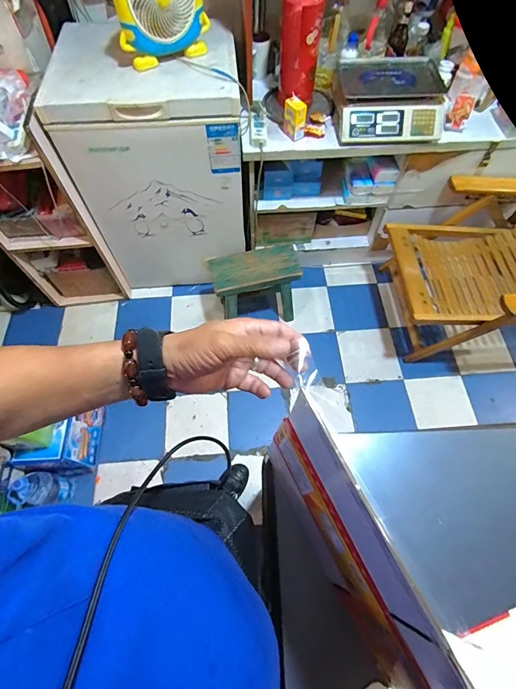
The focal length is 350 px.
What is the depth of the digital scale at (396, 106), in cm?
121.6
